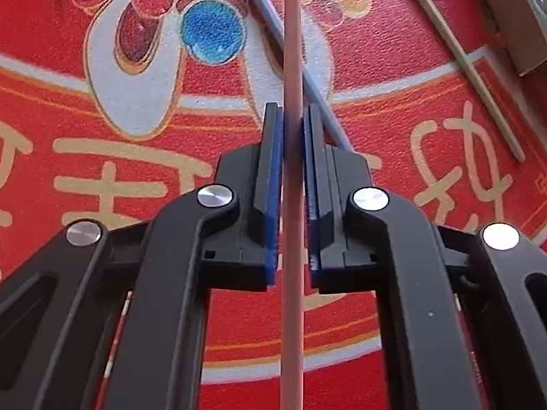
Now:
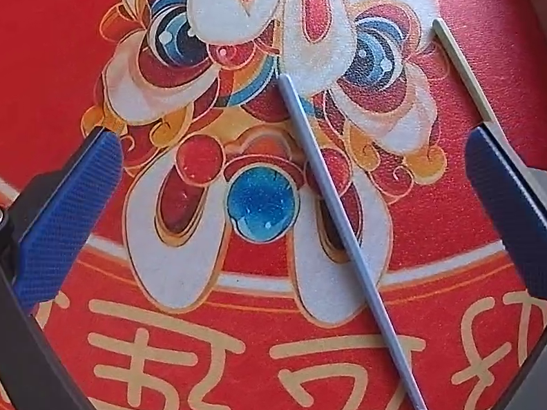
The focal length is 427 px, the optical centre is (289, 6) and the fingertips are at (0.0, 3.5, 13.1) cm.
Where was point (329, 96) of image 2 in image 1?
out of view
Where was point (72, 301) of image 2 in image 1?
[36, 144]
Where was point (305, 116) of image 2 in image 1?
out of view
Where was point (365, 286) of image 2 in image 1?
[316, 99]
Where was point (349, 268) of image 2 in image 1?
[298, 82]
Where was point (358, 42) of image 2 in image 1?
out of view
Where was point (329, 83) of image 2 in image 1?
out of view
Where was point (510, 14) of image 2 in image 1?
out of view
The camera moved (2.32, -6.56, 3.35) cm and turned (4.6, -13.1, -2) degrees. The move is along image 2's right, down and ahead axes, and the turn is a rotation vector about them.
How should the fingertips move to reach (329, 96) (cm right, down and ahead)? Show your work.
Same point in image 1: out of view, so can't triangulate
Depth ≈ 23.2 cm
Right of the camera = (x − centre x) × depth ÷ focal length = (329 − 289) × 23.2 ÷ 427 = 2.2 cm
Down from the camera = (y − centre y) × depth ÷ focal length = (96 − 6) × 23.2 ÷ 427 = 4.9 cm
From the fingertips = (right, down, depth) − fingertips = (2.2, 4.9, 23.2) − (0.0, 3.5, 13.1) = (2.2, 1.4, 10.1) cm
If I closed now, would that point be between the fingertips? no
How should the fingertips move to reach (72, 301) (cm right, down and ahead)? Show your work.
Same point in image 1: (36, 144)
Lens distortion: too large to triangulate
Depth ≈ 14.5 cm
Right of the camera ≈ -10.2 cm
Down from the camera ≈ 13.9 cm
From the fingertips = (right, down, depth) − fingertips = (-10.2, 13.9, 14.5) − (0.0, 3.5, 13.1) = (-10.2, 10.4, 1.4) cm
If I closed now, would that point be between the fingertips? no
